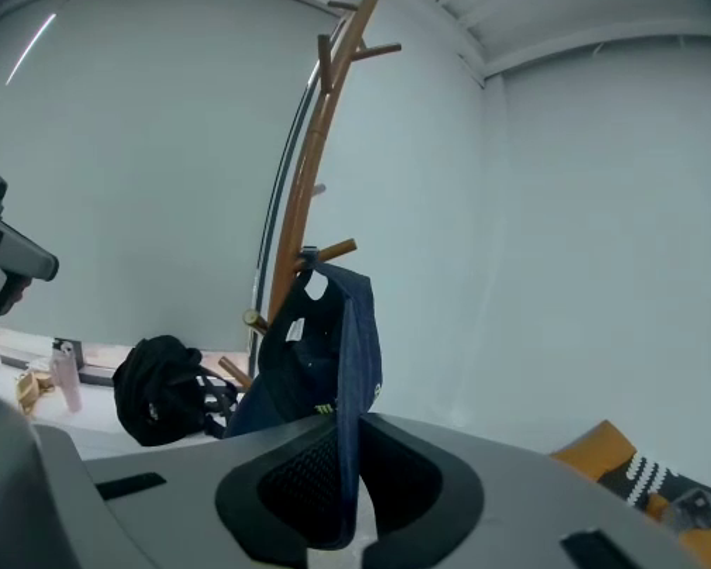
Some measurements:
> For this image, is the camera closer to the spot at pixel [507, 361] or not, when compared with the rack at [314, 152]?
Nope
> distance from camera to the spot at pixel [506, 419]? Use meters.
~0.83 m
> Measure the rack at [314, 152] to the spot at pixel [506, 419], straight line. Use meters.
~1.34 m
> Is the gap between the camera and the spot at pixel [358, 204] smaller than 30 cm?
Nope
